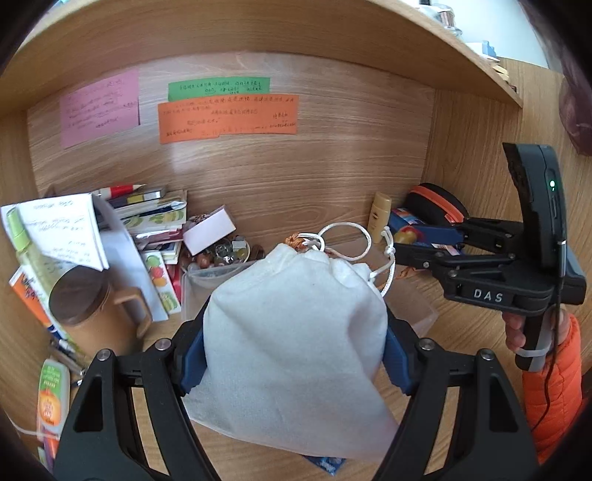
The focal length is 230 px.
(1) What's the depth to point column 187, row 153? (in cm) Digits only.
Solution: 28.8
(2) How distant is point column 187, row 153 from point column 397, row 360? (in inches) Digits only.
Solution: 13.3
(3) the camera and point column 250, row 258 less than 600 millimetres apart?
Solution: Yes.
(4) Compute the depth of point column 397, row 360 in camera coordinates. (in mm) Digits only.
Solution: 73
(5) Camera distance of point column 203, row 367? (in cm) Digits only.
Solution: 8.0
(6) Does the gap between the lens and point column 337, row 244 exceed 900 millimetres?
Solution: No.
